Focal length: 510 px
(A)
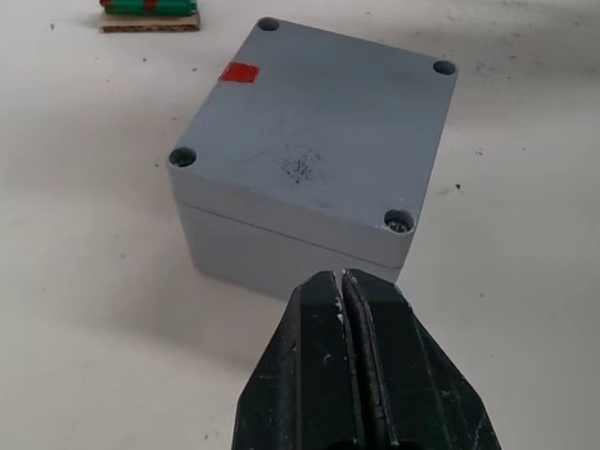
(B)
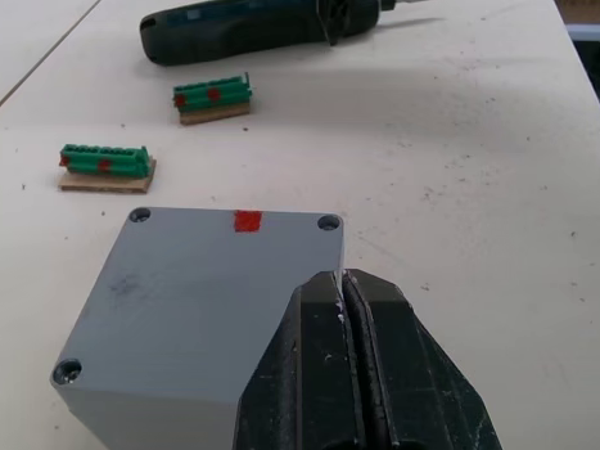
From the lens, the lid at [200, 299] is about 14.9 centimetres away.
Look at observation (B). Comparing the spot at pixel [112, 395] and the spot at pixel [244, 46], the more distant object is the spot at pixel [244, 46].
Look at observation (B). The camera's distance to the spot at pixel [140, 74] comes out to 36.4 centimetres.
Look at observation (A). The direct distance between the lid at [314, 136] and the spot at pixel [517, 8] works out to 22.0 centimetres.
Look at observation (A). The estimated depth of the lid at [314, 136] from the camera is 14.6 centimetres.
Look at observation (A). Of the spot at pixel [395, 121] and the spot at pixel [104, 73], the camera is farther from the spot at pixel [104, 73].
